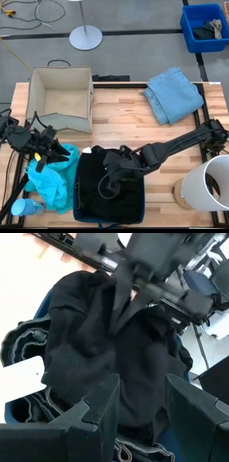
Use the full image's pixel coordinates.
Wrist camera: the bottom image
[request] Work out how far the gripper fingertips are from the black garment at pixel (130, 359).
[reply] 0.163 meters
